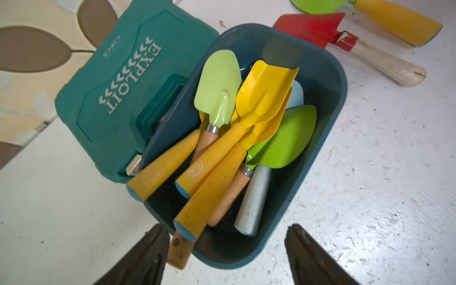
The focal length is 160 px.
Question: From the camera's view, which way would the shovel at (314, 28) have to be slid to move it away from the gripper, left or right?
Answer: right

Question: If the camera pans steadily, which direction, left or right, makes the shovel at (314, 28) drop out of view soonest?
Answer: left

